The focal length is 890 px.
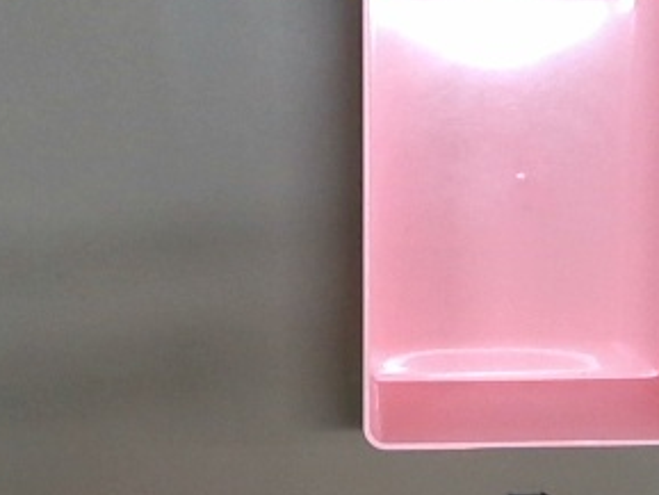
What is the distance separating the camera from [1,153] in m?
0.63

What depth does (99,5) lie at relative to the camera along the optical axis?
612mm

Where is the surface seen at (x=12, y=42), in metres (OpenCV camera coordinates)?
(-0.227, -0.147, 0.615)

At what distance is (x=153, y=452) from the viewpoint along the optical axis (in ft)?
2.21

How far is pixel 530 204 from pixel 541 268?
4.8cm

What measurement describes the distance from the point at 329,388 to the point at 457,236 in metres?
0.15

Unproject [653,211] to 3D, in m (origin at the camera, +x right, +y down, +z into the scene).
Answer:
(0.235, -0.027, 0.648)

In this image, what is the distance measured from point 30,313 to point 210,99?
0.21 meters

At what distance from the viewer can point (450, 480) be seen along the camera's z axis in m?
0.69

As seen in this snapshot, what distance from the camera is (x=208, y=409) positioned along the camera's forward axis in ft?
2.20

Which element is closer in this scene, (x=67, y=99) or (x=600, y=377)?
(x=67, y=99)

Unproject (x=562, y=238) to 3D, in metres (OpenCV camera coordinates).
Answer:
(0.169, -0.007, 0.650)

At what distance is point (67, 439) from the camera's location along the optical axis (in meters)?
0.67

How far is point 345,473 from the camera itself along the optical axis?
26.83 inches

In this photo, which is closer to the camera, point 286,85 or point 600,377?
point 286,85

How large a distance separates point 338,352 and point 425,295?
77 mm

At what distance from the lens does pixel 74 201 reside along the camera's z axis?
0.64 meters

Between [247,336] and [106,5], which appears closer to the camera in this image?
[106,5]

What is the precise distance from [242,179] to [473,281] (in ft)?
0.61

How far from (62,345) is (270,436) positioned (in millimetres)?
169

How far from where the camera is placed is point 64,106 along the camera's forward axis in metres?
0.62
